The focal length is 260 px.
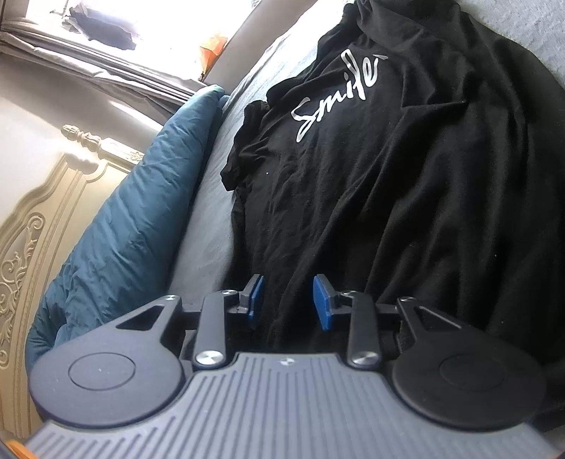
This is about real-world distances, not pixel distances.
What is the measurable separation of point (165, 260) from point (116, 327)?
23.18 inches

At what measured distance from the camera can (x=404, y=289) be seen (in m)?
0.131

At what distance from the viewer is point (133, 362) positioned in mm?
53

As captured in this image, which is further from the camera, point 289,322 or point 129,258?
point 129,258

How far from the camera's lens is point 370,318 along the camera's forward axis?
0.254 feet

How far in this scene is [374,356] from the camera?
0.197ft

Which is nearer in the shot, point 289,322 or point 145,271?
point 289,322

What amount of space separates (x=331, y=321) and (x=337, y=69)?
0.285 m

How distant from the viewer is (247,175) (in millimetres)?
397

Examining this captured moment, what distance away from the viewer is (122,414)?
0.119 ft

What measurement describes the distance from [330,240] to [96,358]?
15.6 cm

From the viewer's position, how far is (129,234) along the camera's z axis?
1.874 ft

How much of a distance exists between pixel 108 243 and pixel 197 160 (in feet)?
1.147

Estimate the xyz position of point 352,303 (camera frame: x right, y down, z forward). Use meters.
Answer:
(0.024, 0.026, 0.092)

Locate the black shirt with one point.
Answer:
(406, 184)

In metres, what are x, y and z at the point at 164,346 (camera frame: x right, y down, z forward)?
(-0.035, 0.032, 0.064)

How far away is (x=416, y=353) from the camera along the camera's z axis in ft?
0.191

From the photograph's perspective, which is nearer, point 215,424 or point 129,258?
point 215,424
